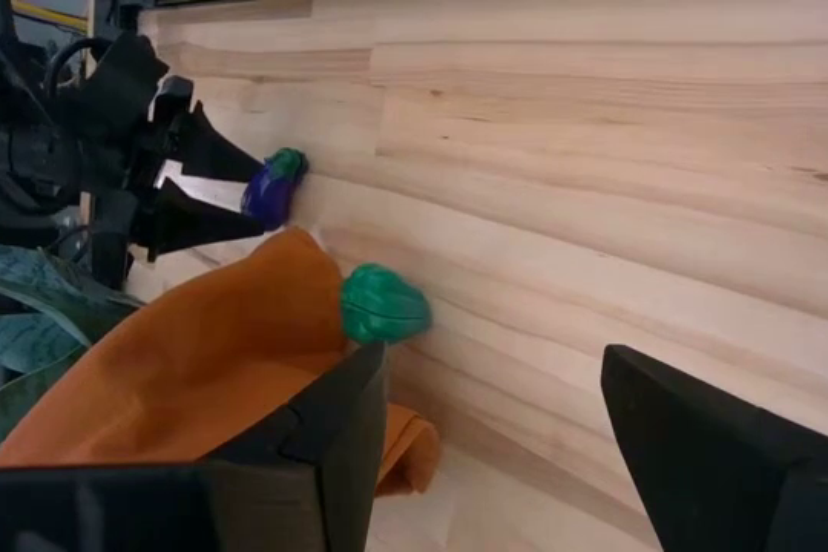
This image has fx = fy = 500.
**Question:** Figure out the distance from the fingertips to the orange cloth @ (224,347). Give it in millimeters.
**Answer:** Close to 216mm.

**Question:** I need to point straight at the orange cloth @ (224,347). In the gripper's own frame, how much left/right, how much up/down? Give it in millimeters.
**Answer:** Go 136mm left and 76mm down.

